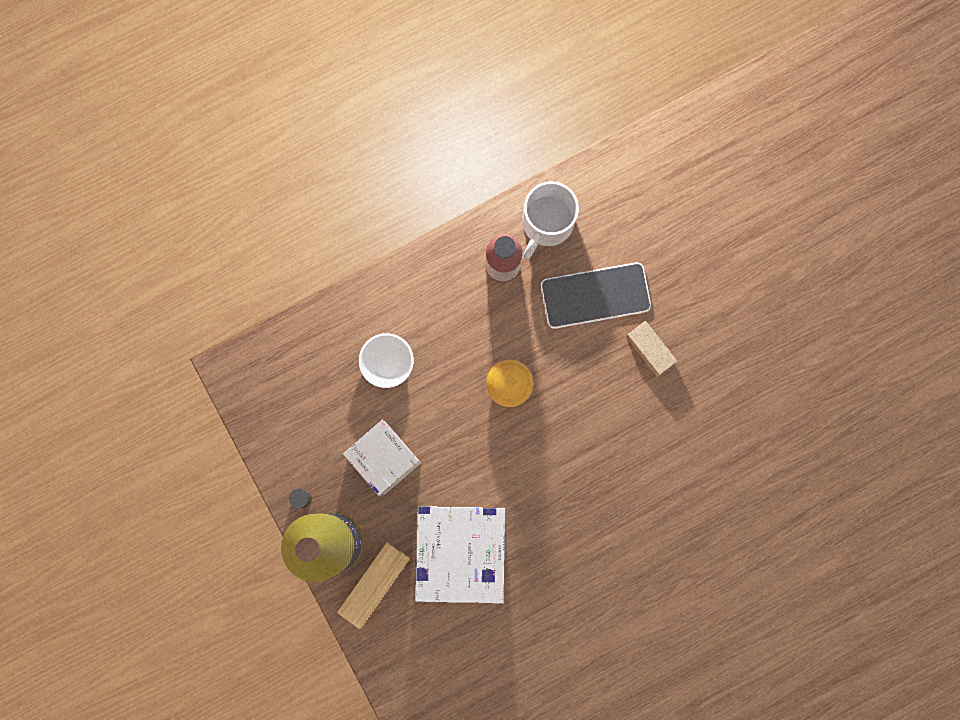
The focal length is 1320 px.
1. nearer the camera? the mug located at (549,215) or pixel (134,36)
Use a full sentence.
Of the mug located at (549,215) and pixel (134,36), the shallower in depth is the mug located at (549,215).
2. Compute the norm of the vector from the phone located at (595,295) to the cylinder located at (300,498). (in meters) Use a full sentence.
From the phone located at (595,295) to the cylinder located at (300,498) it is 0.53 metres.
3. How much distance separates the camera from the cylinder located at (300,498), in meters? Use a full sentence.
The camera's distance to the cylinder located at (300,498) comes out to 1.91 metres.
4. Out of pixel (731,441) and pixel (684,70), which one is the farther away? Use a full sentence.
Seen from the camera, of pixel (731,441) and pixel (684,70) the further one is pixel (684,70).
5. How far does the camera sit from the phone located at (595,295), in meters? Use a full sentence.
The phone located at (595,295) is at a depth of 1.99 metres.
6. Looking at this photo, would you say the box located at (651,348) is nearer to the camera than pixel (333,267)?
Yes
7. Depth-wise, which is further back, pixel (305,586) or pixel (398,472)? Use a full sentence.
Seen from the camera, of pixel (305,586) and pixel (398,472) the further one is pixel (305,586).
